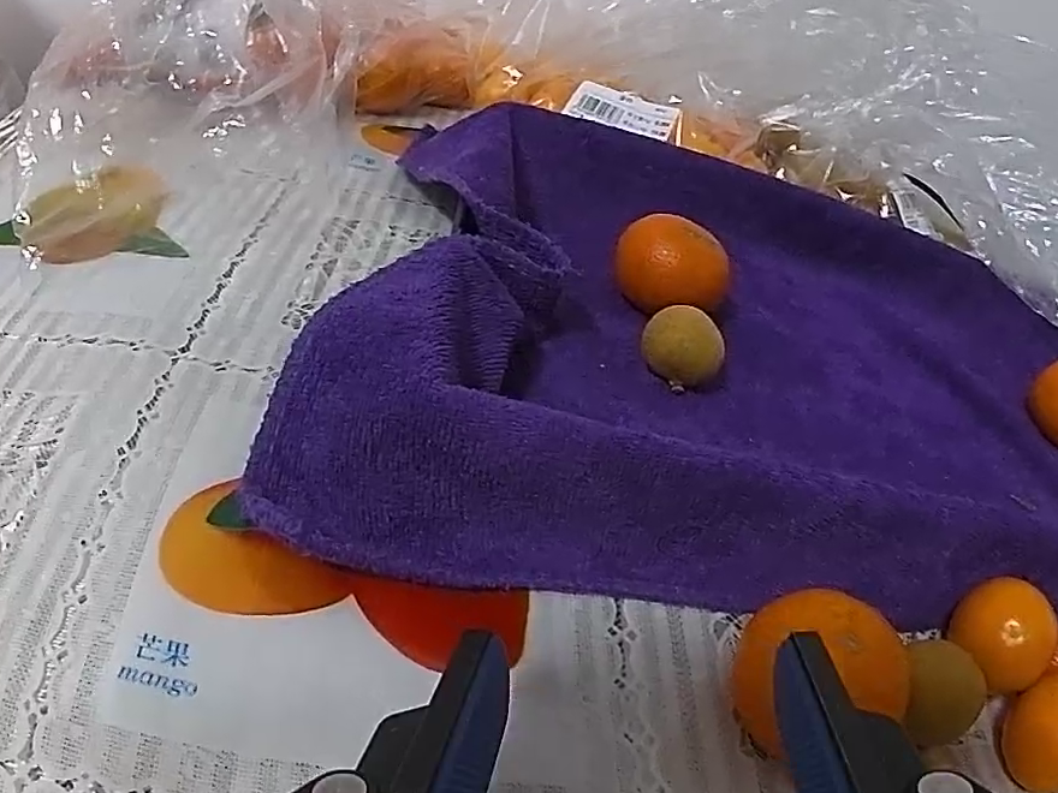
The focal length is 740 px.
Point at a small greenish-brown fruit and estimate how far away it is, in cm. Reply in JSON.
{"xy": [683, 346], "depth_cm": 22.5}
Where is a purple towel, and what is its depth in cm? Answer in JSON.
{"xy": [469, 422], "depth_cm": 14.7}
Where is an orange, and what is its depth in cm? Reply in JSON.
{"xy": [1057, 720], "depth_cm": 15.7}
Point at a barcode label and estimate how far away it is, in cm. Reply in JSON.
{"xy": [642, 112], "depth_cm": 36.0}
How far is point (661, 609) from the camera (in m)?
0.175
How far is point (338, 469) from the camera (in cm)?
14.6
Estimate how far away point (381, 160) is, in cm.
29.4
